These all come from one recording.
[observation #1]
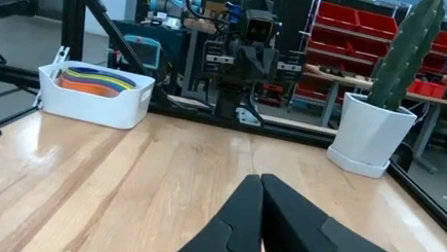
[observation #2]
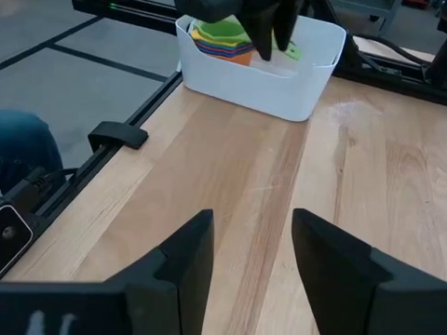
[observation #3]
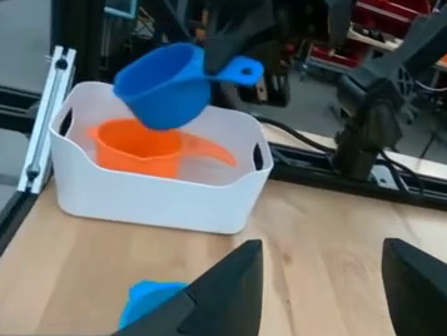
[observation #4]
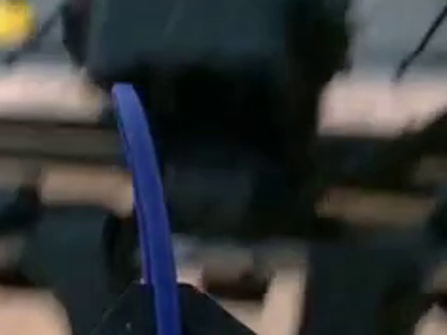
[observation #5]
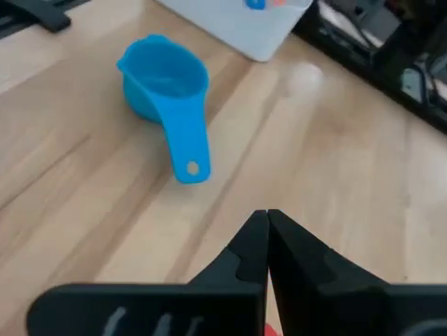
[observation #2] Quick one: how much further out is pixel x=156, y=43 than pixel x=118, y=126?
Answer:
Roughly 2.02 meters
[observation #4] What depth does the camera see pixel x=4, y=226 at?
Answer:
Roughly 0.18 meters
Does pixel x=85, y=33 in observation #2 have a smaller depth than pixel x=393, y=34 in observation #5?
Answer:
No
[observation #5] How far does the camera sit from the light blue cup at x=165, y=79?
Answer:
Roughly 0.28 meters
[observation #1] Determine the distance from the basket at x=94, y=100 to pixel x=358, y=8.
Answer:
Roughly 4.13 meters
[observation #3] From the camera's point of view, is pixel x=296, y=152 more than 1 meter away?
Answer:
No
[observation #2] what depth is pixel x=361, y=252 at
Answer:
Roughly 0.07 meters
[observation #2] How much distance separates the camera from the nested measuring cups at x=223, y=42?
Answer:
Roughly 0.37 meters
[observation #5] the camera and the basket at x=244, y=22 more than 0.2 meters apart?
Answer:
Yes
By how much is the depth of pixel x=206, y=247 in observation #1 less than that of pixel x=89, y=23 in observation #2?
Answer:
2.44 meters
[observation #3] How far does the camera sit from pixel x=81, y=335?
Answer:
Roughly 0.28 meters
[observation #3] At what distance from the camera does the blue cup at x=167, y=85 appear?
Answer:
Roughly 0.32 meters
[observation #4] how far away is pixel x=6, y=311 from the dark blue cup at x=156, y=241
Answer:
Roughly 0.43 meters
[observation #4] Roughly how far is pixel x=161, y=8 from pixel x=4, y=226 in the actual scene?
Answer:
Roughly 0.08 meters
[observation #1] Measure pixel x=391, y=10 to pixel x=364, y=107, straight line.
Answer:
Roughly 4.09 meters
